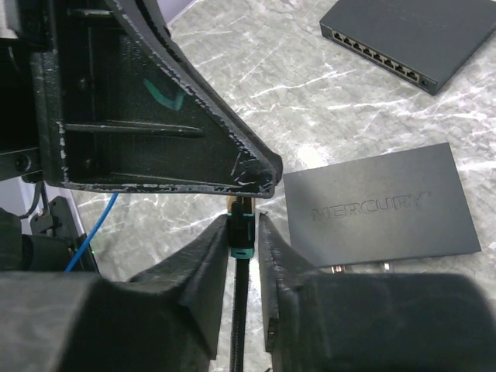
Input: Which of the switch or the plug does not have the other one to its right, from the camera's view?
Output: The switch.
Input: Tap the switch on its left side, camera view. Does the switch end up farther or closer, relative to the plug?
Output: Farther.
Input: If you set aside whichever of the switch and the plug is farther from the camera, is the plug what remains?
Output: Yes.
